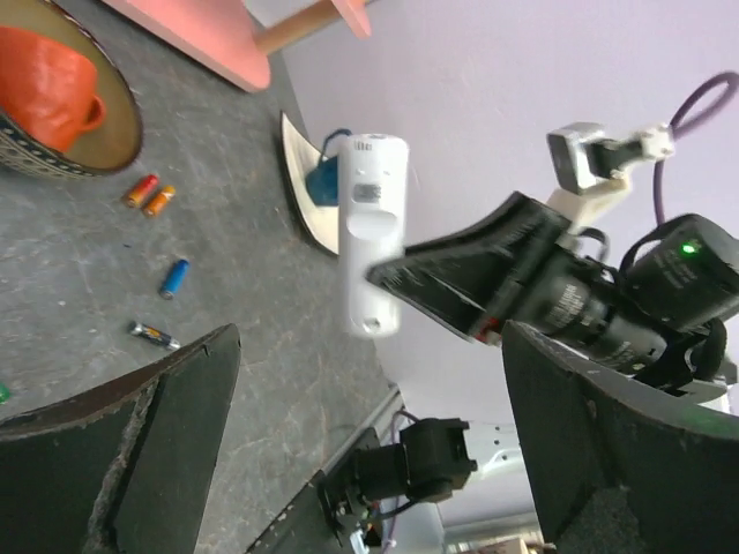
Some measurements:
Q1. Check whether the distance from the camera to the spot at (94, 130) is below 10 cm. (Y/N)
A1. N

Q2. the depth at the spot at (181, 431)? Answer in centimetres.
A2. 10.5

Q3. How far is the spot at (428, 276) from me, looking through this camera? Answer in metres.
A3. 0.302

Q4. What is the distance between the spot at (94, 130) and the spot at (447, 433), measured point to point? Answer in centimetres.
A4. 45.1

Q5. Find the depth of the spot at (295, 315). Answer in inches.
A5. 22.5

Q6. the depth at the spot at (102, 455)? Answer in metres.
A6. 0.075

